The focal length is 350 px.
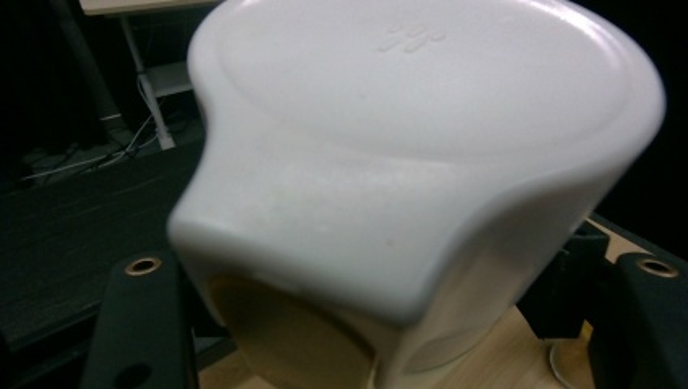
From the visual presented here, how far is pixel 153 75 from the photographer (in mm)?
2048

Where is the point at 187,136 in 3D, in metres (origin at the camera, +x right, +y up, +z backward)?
(-0.942, 0.348, -2.109)

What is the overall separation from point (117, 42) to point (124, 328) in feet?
8.11

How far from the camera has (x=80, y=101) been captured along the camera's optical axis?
2.01 meters

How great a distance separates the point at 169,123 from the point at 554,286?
243.8cm

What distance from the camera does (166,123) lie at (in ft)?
7.15

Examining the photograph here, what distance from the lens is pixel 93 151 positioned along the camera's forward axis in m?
2.05

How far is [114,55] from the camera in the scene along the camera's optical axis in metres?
2.01

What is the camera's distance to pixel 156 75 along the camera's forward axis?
80.72 inches

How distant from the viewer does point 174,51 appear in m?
2.19

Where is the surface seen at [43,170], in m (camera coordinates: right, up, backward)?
(-1.647, 0.131, -1.909)

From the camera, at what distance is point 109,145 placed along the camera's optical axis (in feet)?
6.91

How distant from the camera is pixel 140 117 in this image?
7.256 feet

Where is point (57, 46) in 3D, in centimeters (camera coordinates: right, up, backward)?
(-153.3, 79.7, -187.0)

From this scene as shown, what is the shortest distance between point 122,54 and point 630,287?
8.257 feet

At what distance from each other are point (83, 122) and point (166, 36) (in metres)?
0.71
